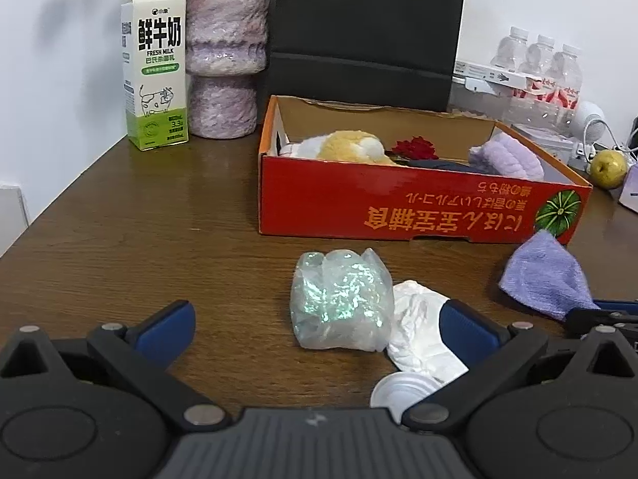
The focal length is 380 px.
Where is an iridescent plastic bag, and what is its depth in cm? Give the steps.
Position in the image: (340, 291)
Opposite edges: (290, 299), (393, 299)
Span in pixels = 393 - 290 = 103 px
True span ~ 5.7 cm
Depth = focal length * true span / span in pixels = 380 * 5.7 / 103 = 21.0 cm
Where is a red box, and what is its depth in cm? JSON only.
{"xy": [306, 198], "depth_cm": 30.2}
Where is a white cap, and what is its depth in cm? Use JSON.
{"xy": [397, 391], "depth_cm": 17.1}
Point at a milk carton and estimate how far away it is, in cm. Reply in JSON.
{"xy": [153, 11], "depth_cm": 39.5}
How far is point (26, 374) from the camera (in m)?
0.069
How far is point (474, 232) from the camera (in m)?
0.331
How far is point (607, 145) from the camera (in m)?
0.609
